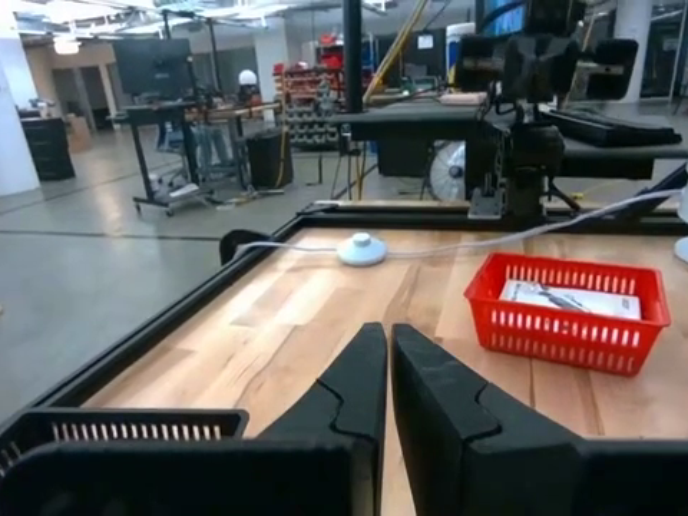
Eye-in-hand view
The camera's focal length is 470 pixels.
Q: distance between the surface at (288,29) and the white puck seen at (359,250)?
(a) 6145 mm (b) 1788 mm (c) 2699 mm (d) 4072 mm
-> (d)
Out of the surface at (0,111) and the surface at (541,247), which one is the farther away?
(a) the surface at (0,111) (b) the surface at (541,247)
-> (a)
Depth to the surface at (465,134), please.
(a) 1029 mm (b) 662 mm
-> (a)
